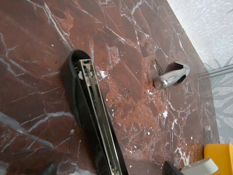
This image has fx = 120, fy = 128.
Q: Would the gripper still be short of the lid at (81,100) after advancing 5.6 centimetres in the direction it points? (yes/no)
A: No.
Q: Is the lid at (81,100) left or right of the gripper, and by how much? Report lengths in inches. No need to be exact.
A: Left 1 inch.
